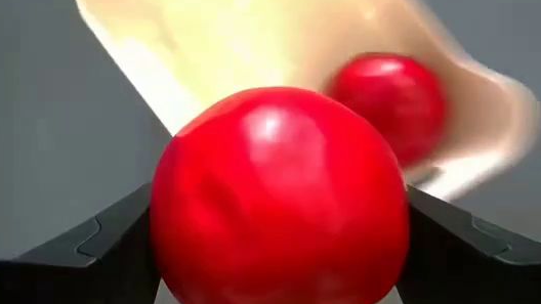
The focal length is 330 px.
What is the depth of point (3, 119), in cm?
27.5
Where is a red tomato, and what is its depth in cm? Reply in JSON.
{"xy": [281, 228], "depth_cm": 6.5}
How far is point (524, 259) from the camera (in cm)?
5.6
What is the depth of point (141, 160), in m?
0.257
